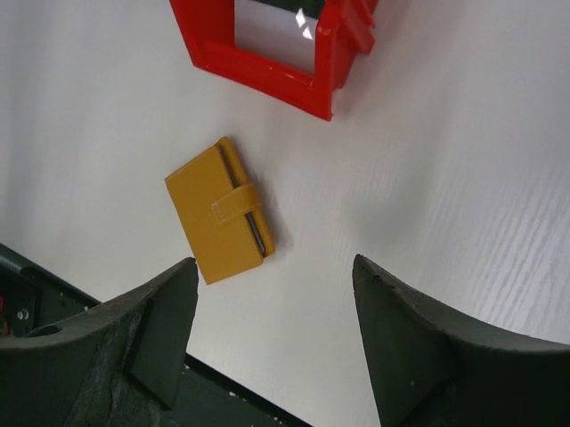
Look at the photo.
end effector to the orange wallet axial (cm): 10.6
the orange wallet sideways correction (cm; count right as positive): -5.9
